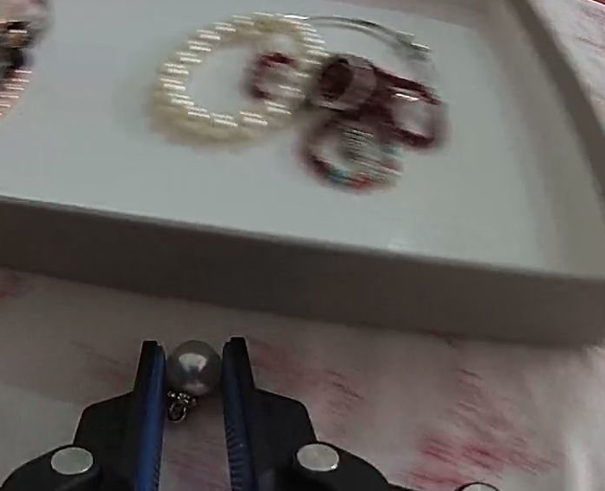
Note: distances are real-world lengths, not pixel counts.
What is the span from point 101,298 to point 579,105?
0.18 meters

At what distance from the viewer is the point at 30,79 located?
0.609 feet

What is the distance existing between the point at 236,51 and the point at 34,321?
0.14 meters

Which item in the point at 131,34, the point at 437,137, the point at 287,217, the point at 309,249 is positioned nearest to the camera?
the point at 309,249

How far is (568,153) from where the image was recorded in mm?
179

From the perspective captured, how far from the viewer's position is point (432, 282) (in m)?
0.12

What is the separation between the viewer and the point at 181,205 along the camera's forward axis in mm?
157

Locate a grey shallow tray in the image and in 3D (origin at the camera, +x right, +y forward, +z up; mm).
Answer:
[110,225], at (-41, 110, 4)

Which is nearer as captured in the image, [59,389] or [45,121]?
[59,389]

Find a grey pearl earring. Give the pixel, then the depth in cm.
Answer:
[193,363], 11.8 cm

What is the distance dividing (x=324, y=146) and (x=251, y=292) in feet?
0.23

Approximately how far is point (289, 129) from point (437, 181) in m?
0.05

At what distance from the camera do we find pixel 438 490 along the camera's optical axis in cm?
11.7

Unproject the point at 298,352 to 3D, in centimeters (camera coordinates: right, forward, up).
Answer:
(-0.1, 13.5, -2.7)

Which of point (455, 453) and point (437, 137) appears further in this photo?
point (437, 137)

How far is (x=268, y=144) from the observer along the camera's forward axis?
17.7cm

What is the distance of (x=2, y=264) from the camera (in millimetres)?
131

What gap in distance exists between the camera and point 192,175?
165 mm

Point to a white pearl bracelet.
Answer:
(222, 87)

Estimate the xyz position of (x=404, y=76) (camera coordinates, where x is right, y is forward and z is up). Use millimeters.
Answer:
(44, 213, 69)
